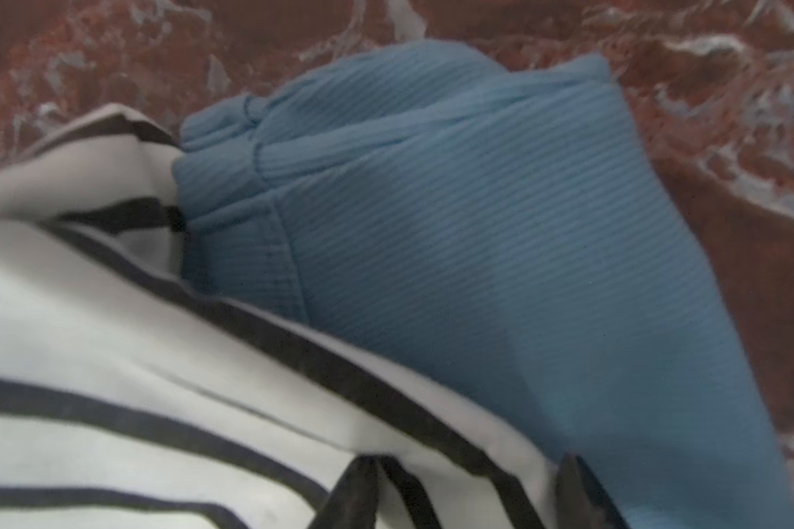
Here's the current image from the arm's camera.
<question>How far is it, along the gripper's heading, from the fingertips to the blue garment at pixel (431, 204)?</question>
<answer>1.1 cm</answer>
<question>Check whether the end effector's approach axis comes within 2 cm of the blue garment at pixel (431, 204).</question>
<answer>No</answer>
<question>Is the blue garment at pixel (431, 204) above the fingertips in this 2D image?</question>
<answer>Yes</answer>
